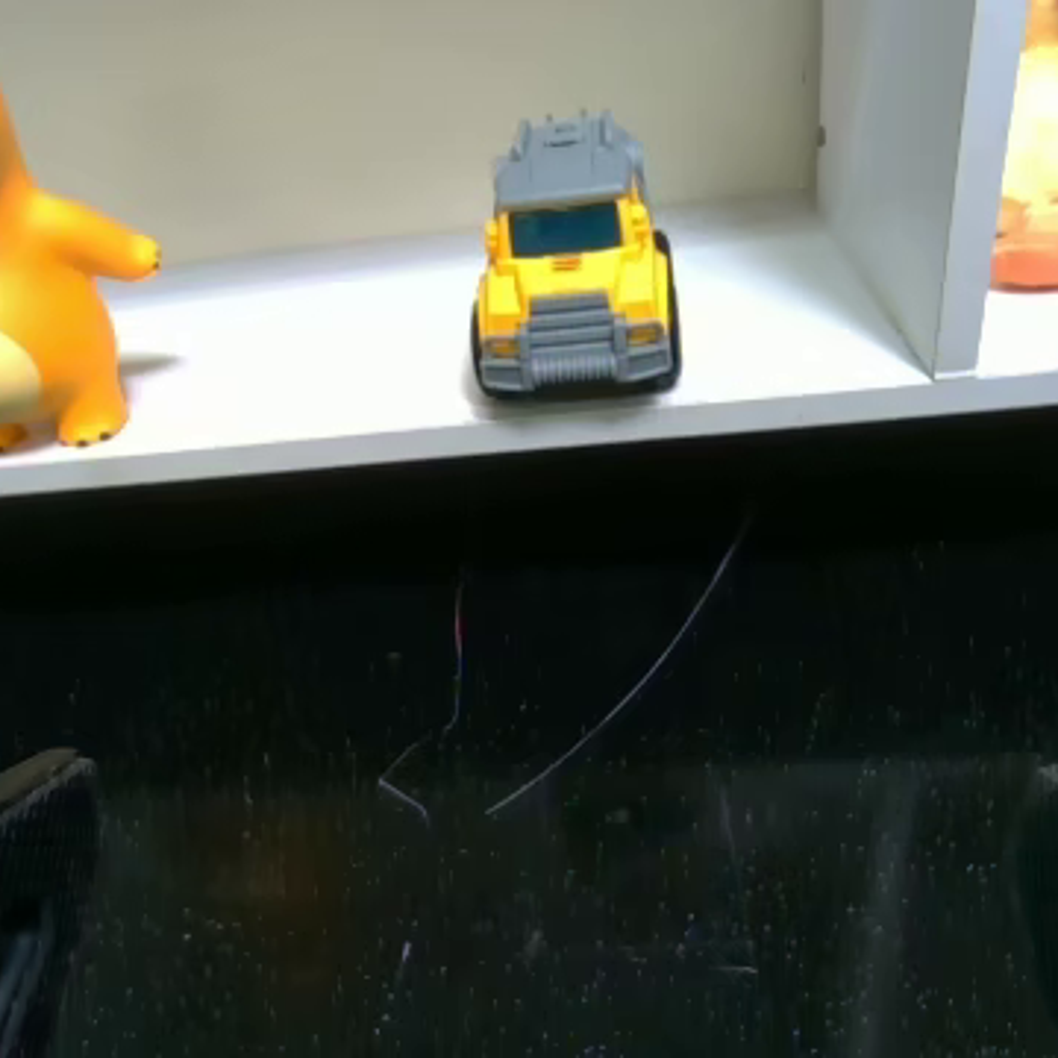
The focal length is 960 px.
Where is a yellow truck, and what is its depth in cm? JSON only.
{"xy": [574, 333], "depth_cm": 26.5}
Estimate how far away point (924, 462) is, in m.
0.42
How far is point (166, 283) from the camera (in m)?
0.46
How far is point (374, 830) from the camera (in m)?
0.29
